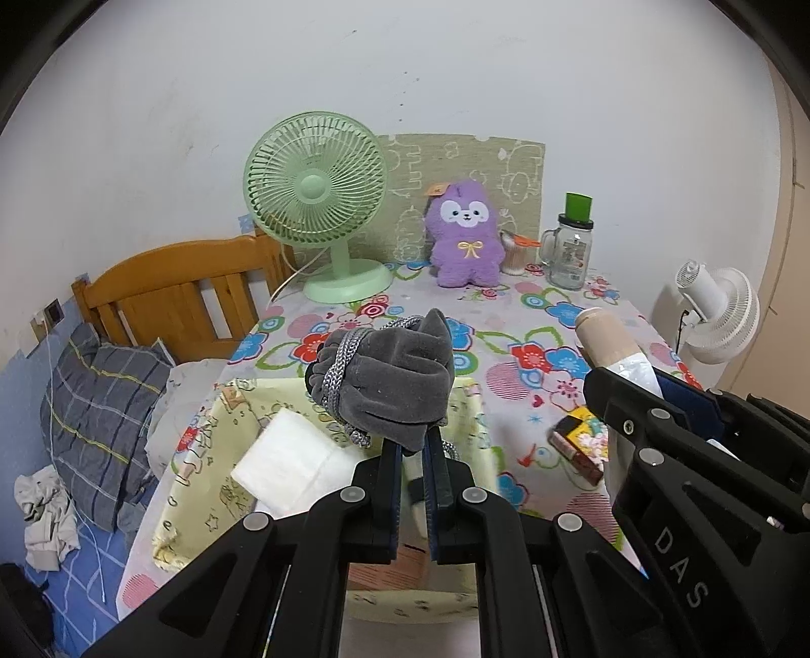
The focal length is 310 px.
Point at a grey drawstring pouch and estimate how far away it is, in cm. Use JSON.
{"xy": [395, 387], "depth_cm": 10.8}
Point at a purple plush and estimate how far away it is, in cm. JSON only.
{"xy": [462, 220], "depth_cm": 52.3}
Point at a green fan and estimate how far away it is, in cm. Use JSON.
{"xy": [316, 174], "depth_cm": 36.1}
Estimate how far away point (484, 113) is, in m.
0.474
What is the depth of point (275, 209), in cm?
39.2
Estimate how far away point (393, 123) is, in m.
0.495
